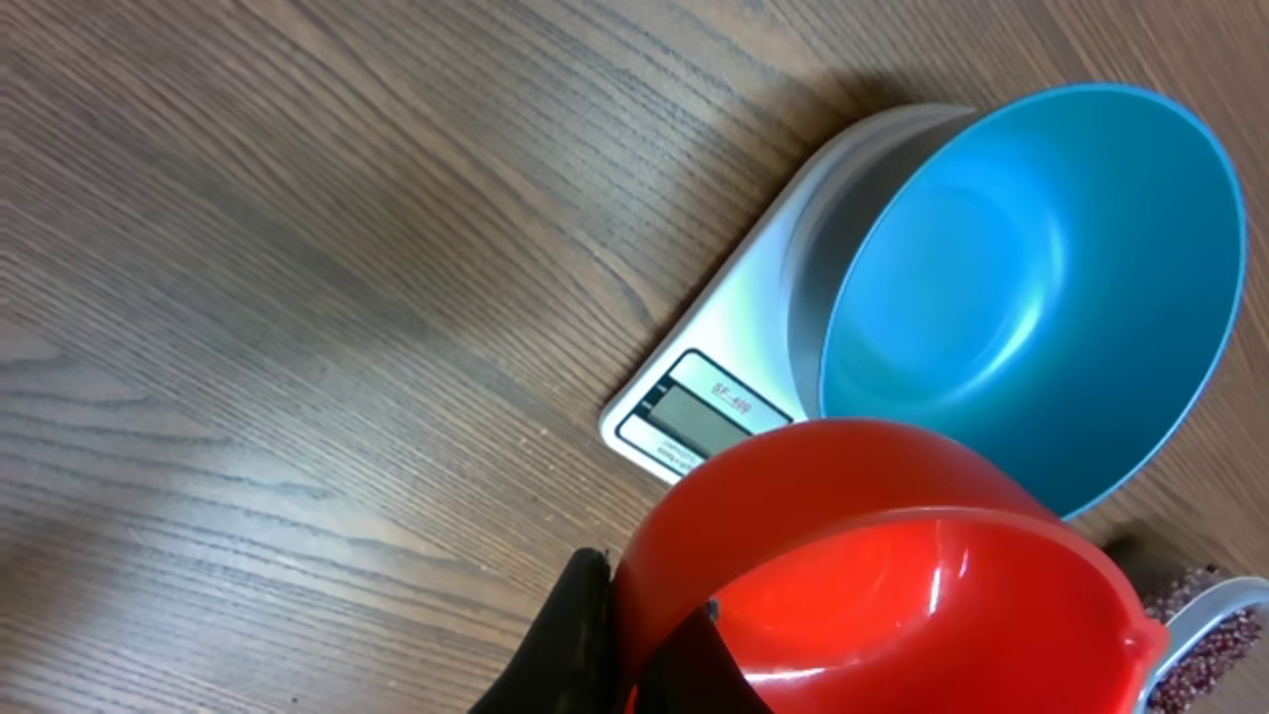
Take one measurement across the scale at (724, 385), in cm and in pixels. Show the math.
Actual span ~ 20.9 cm
Edges: (657, 477), (960, 107)
Span in the image = sqrt((960 - 657)**2 + (477 - 107)**2) = 478 px
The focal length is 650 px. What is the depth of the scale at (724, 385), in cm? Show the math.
Depth = focal length * actual span / span in the image = 650 * 20.9 / 478 = 28.4 cm
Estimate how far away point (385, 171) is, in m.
0.251
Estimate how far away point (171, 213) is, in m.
0.240
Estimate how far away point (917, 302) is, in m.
0.286
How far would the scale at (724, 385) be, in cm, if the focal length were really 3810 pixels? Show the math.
Depth = focal length * actual span / span in the image = 3810 * 20.9 / 478 = 166.6 cm
